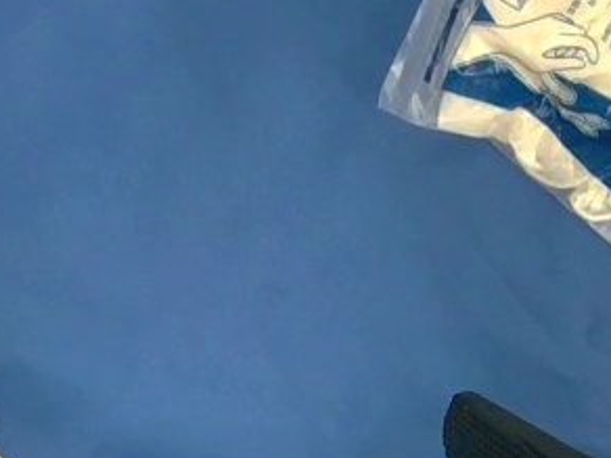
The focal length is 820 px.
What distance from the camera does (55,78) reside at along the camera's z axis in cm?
24.7

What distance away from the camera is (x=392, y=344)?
0.903ft

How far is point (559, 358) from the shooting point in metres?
0.273

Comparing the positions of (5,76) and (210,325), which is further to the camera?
(210,325)

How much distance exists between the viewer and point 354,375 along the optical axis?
0.281m

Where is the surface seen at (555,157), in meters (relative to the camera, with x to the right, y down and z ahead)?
(0.070, -0.020, 0.242)

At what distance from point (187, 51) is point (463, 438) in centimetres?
14.9

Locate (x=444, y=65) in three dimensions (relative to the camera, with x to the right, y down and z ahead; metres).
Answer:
(0.037, -0.043, 0.228)

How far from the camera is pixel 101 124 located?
25.1cm

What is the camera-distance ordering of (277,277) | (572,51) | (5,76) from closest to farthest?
(572,51)
(5,76)
(277,277)

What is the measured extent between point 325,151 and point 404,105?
1.35 inches

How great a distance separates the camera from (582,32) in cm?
22.2

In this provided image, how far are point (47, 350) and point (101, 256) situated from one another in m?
0.044

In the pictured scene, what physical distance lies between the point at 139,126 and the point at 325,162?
2.29 inches

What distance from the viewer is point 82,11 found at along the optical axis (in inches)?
9.41

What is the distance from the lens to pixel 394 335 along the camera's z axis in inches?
10.80

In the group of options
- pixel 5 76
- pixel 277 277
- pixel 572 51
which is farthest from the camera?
pixel 277 277

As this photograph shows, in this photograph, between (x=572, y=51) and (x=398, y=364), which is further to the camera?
(x=398, y=364)

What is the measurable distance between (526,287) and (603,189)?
0.040 meters

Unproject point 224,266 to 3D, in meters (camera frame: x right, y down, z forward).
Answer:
(-0.027, 0.013, 0.267)

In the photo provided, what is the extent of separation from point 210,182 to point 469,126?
79mm

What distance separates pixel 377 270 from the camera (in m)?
0.266
